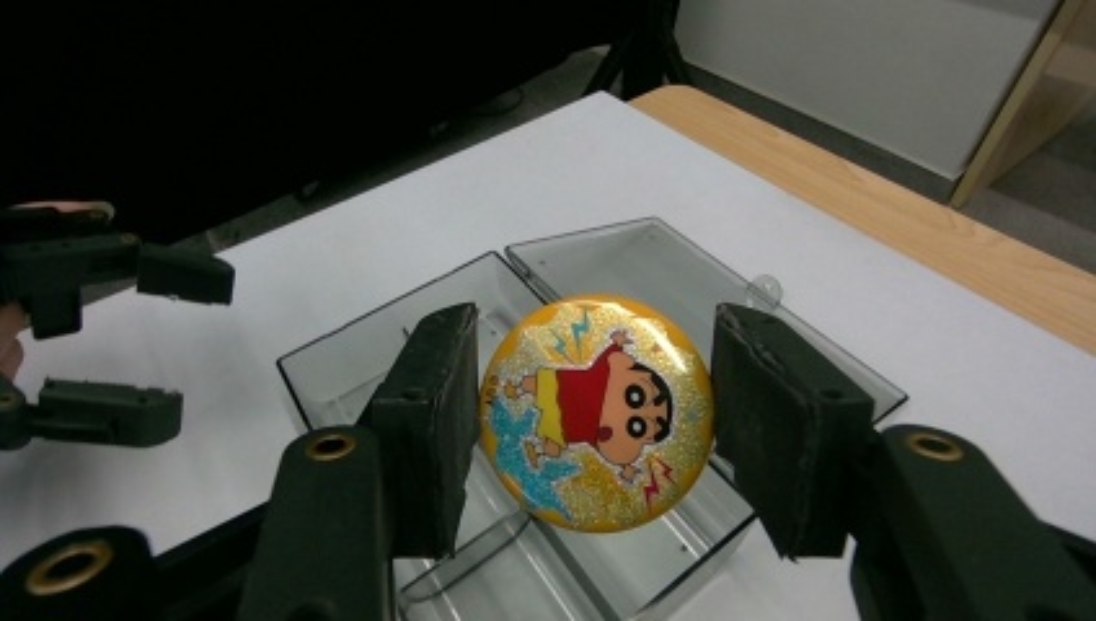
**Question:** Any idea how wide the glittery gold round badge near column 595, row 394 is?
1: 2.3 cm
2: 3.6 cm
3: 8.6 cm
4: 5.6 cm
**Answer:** 2

